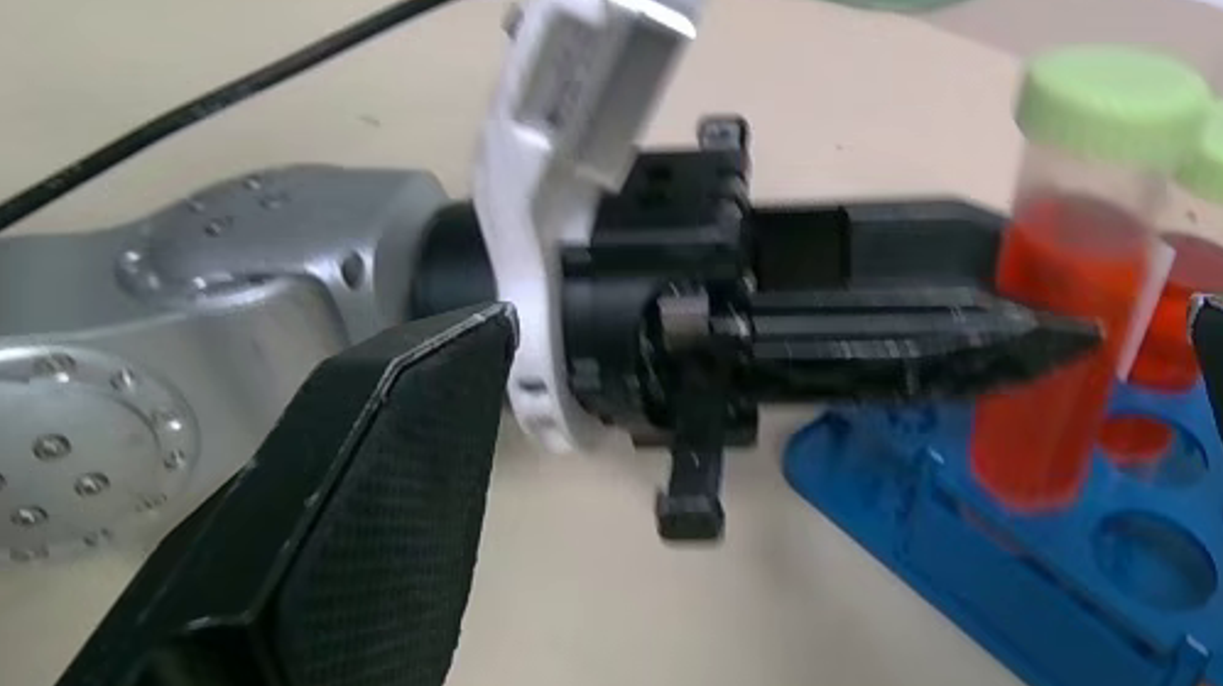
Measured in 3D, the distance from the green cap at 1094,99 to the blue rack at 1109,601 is 4.2 inches.
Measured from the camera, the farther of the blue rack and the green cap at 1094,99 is the blue rack.
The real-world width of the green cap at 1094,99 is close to 1.2 inches.
